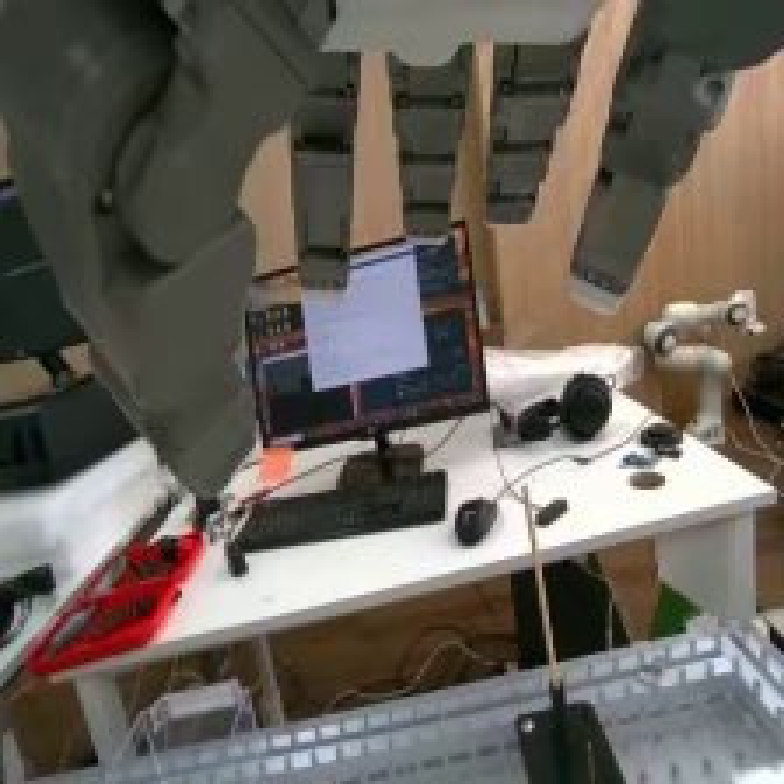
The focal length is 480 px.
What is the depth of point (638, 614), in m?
1.629
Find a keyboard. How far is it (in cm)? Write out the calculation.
Pixel: (414, 502)
Opposite edges: (244, 530), (444, 496)
Apparent size = √((444 − 244)² + (530 − 496)²) = 203 px
Real size ≈ 42.5 cm
Depth = focal length × real size ÷ apparent size = 480 × 42.5 ÷ 203 = 100.5 cm
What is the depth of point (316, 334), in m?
1.096
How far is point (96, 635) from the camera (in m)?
0.789
